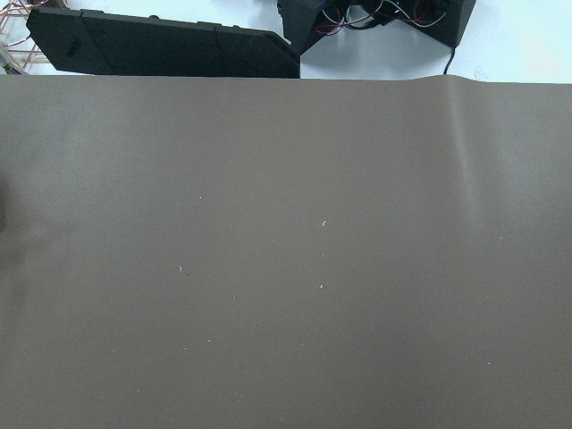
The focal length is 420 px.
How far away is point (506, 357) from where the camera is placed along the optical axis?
0.401 meters

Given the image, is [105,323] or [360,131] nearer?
[105,323]

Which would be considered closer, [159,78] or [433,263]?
[433,263]

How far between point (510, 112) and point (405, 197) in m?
0.179

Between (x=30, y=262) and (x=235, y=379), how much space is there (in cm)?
26.6

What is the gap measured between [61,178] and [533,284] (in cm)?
54.5

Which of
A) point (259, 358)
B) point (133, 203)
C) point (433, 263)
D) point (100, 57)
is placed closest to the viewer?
point (259, 358)

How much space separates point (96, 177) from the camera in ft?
1.646

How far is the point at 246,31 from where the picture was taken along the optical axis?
1.693 feet

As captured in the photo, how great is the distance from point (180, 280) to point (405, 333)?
0.785 ft

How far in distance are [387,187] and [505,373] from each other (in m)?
0.221

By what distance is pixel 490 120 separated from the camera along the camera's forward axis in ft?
1.654

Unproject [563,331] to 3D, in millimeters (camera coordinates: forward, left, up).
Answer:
(408, -273, -113)

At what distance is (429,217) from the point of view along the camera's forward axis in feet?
1.510

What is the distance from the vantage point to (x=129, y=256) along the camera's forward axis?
46.1 centimetres

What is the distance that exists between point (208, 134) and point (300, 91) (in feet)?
0.427

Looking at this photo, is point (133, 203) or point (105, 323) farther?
point (133, 203)

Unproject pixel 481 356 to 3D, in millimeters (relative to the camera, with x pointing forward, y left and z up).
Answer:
(403, -189, -135)

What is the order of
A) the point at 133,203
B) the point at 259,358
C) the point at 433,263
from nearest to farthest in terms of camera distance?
1. the point at 259,358
2. the point at 433,263
3. the point at 133,203

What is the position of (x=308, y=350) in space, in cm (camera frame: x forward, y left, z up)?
(41.3, -2.2, -13.3)

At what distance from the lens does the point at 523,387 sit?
39.0 cm

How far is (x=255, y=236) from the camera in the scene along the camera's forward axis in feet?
1.518

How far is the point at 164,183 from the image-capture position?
19.45 inches
